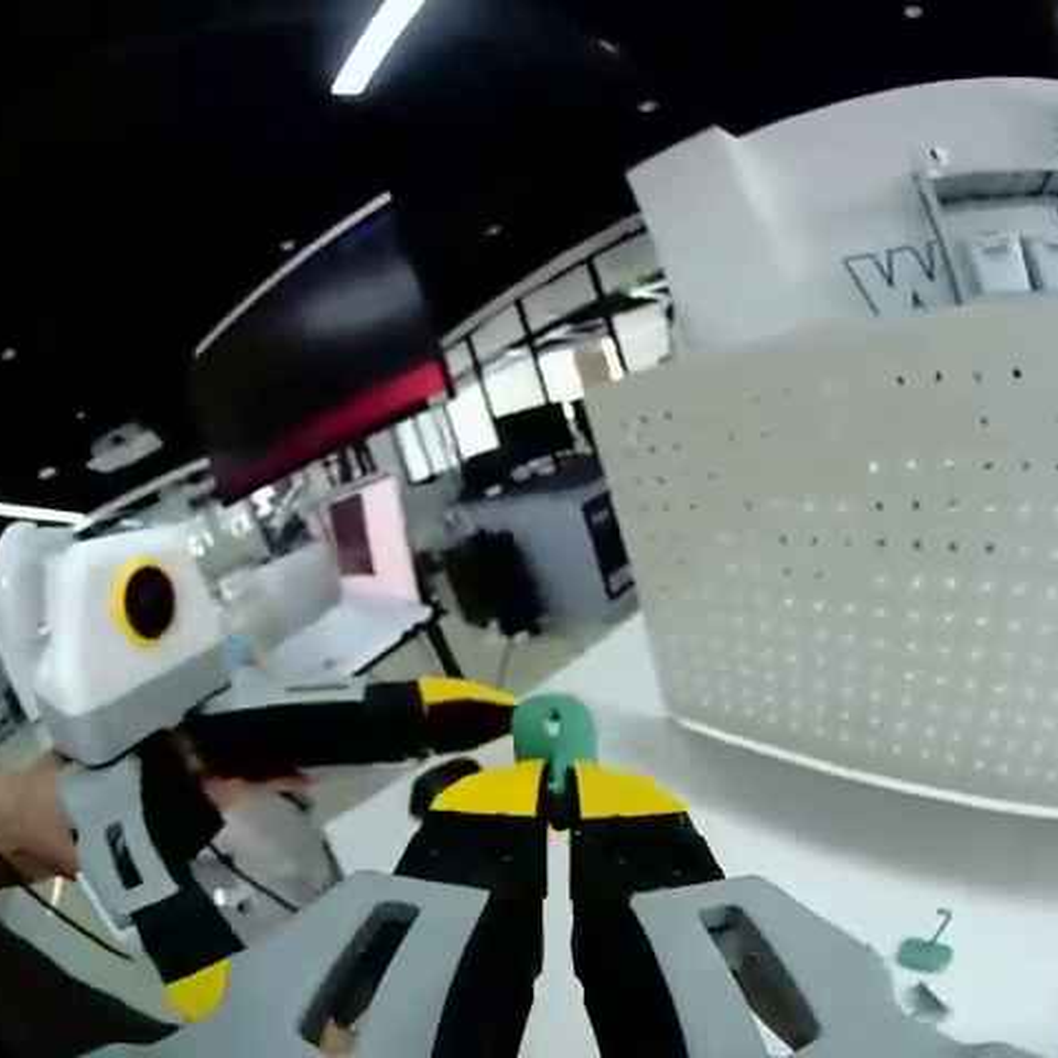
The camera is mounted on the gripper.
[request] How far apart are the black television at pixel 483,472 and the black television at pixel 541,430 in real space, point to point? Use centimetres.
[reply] About 47.7 cm
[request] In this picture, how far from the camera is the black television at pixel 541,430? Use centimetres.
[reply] About 306.5 cm
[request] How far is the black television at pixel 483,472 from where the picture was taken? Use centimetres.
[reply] About 299.7 cm
